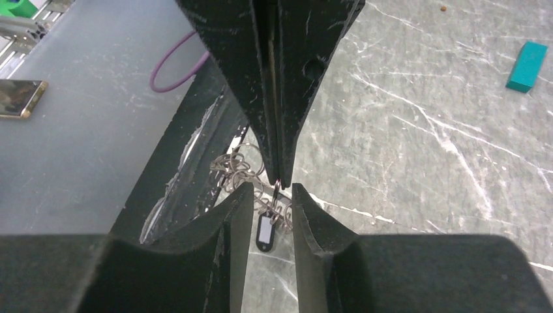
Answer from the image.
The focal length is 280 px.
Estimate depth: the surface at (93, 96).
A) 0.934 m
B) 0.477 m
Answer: B
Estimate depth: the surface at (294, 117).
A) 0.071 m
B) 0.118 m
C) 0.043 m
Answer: B
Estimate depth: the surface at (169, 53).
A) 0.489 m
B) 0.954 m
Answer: A
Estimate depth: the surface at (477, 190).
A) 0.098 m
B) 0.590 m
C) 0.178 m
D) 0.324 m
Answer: D
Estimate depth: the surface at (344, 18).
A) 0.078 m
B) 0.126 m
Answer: A
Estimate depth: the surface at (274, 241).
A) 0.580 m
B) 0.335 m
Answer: B
